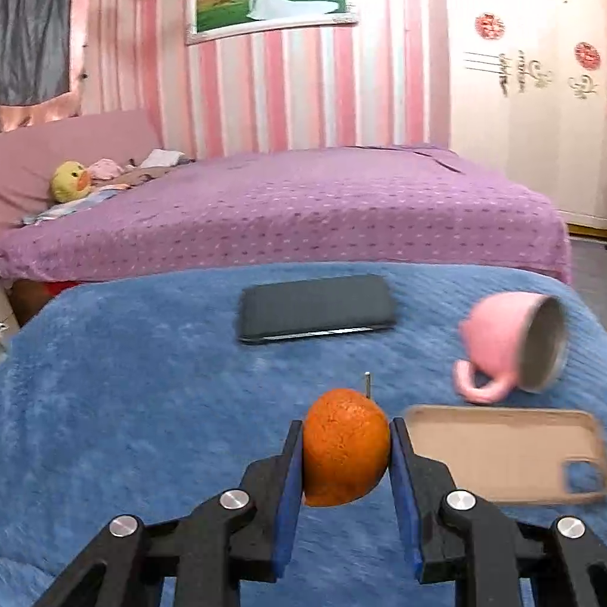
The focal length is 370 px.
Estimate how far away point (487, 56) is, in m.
1.640
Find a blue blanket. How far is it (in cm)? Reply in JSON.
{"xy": [129, 401], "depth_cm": 27.6}
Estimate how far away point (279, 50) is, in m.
2.103
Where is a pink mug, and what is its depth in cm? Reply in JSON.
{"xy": [513, 334], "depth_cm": 25.7}
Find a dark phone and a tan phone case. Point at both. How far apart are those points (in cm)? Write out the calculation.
Dark phone: pixel (341, 304), depth ~ 36.1 cm
Tan phone case: pixel (507, 455), depth ~ 22.1 cm
Gap across the image ~ 15.8 cm
Depth gap = 36.1 - 22.1 = 14.0 cm
Distance = sqrt(gap across the image**2 + depth gap**2) = sqrt(15.8**2 + 14.0**2) = 21.1 cm
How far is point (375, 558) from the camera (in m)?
0.173
